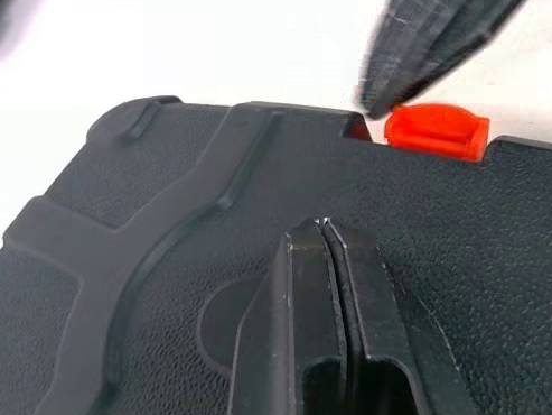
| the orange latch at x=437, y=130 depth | 12 cm |
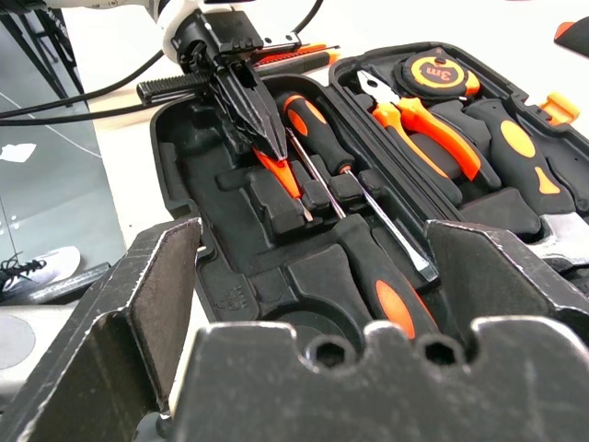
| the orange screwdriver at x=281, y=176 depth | 24 cm |
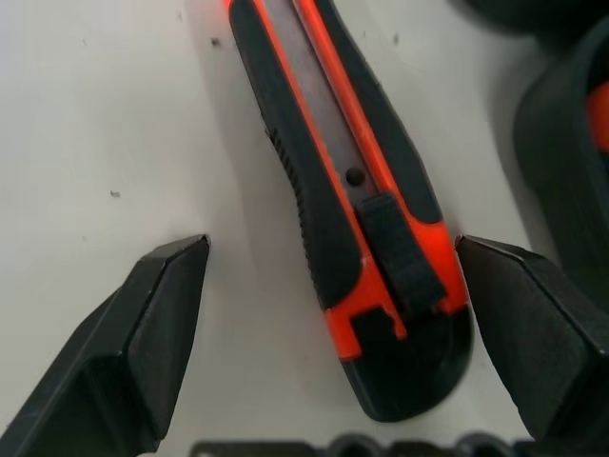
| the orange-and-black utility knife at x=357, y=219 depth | 9 cm |
